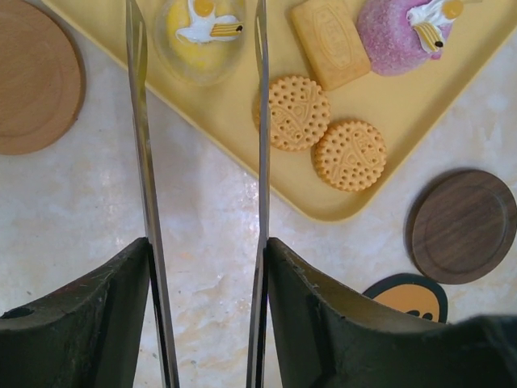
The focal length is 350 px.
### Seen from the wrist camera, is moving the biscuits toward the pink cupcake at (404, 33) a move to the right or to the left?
Right

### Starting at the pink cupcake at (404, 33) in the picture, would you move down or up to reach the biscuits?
Down

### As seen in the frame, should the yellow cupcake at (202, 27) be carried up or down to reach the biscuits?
Down

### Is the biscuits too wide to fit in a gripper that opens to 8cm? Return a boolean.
False

